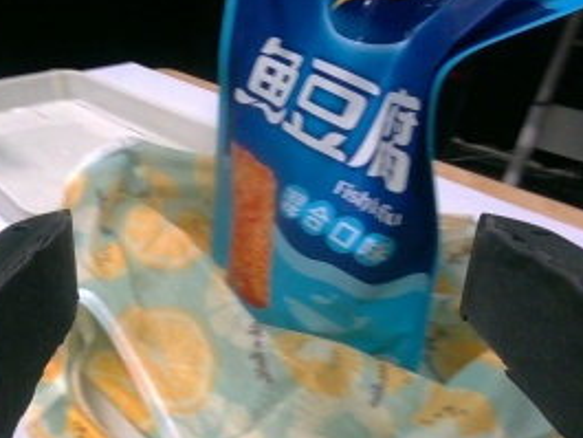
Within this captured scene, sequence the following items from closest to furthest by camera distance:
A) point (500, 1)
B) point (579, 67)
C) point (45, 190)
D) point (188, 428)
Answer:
1. point (500, 1)
2. point (188, 428)
3. point (45, 190)
4. point (579, 67)

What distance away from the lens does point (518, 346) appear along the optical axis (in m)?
0.08

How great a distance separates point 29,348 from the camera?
0.239 ft

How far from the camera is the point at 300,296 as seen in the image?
8.95 inches

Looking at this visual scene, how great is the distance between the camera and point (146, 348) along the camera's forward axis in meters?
0.20

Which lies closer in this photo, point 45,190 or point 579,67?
point 45,190

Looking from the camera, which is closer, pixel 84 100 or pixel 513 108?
pixel 84 100

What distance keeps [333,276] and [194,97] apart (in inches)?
20.01

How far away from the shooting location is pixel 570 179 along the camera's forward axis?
2000mm

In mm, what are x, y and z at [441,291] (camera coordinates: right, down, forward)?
(82, 41, 284)

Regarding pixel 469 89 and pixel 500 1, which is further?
pixel 469 89

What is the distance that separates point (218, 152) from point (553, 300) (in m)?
0.23

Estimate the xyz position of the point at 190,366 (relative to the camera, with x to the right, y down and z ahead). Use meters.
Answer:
(-0.044, 0.064, 0.203)

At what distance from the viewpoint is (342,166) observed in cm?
20.6

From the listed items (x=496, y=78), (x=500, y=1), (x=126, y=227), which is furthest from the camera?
(x=496, y=78)

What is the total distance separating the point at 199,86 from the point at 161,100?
8.2cm

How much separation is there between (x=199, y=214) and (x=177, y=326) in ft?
0.38

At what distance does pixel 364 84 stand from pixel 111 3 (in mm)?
789

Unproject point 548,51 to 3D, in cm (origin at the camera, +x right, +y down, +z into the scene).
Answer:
(81.2, -53.6, 165.3)

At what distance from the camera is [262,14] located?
0.24 meters

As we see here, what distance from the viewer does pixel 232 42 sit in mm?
253

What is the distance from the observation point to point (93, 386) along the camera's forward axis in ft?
0.72

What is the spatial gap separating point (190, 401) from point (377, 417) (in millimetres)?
77
